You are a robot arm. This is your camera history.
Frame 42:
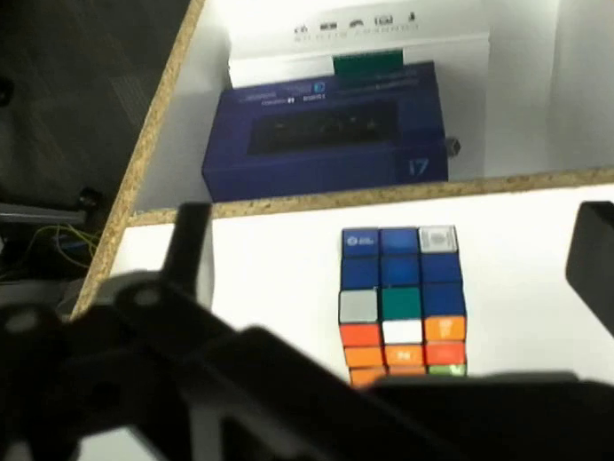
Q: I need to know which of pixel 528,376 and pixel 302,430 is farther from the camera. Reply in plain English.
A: Pixel 528,376.
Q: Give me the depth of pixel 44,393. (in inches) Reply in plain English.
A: Approximately 3.8 in.
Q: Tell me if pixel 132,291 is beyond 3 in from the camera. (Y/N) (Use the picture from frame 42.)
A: Y
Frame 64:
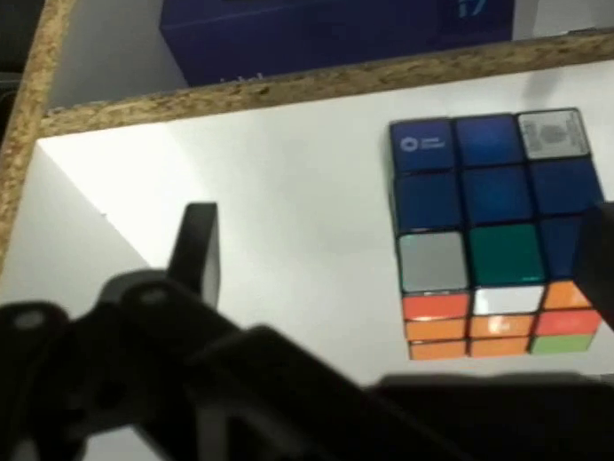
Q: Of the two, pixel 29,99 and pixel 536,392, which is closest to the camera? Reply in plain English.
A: Pixel 536,392 is the nearer one.
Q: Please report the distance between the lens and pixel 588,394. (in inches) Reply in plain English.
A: That's 3.7 in.
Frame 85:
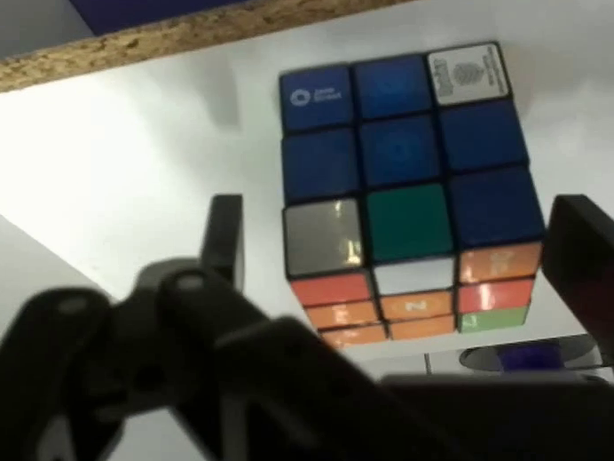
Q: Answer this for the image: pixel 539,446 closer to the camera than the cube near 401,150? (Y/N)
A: Y
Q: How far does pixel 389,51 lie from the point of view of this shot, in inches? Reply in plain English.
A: Around 6.9 in.
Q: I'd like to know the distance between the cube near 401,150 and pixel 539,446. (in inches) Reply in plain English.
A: It's about 3.6 in.
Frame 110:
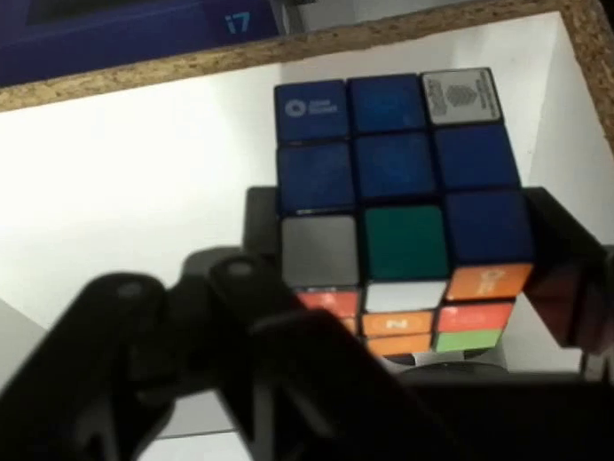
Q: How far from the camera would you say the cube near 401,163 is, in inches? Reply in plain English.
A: 6.4 in.
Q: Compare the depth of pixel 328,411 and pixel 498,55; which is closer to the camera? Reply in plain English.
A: Pretty sure it's pixel 328,411.
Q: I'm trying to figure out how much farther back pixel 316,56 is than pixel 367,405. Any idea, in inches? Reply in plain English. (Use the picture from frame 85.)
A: My estimate is 3.7 in.
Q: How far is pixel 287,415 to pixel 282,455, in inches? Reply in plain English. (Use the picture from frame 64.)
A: Just about 0.2 in.
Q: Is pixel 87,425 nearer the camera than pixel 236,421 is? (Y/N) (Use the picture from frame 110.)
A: Y
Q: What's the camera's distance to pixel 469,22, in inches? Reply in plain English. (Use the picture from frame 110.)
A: The depth is 8.5 in.
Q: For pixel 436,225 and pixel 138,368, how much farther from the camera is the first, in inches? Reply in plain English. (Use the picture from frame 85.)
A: Depth difference is 1.5 in.
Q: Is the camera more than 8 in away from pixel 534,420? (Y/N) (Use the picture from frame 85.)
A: N
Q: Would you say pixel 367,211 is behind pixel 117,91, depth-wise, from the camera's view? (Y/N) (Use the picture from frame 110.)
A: N
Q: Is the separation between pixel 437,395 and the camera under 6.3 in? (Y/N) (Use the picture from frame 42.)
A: Y
